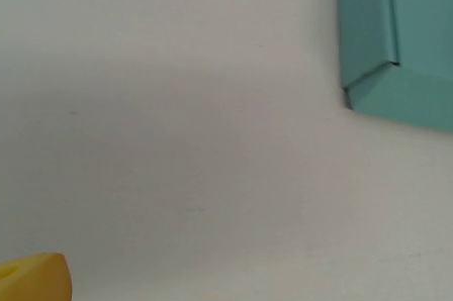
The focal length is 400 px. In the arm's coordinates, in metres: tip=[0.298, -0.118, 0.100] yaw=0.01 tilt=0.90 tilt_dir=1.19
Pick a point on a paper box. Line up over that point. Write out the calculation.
Paper box: at (449, 51)
Where the gripper would land: (179, 272)
Gap right in the picture ~ 0.123 m
Gap up in the picture ~ 0.110 m
Picture right, in the arm's axes = (cos(yaw), sin(yaw)) = (cos(0.01), sin(0.01)) = (1.000, 0.010)
Picture up, in the arm's axes = (-sin(yaw), cos(yaw)) = (-0.010, 1.000)
Move = gap right * picture right + gap up * picture up = 0.123 * (1.000, 0.010) + 0.110 * (-0.010, 1.000) = (0.122, 0.111) m
Goal = tip + move = (0.298, -0.118) + (0.122, 0.111) = (0.420, -0.007) m
Distance to move = sqrt(0.122**2 + 0.111**2) = 0.165 m
Already lined up (within 0.02 m)? 0.165 >= 0.02, so no
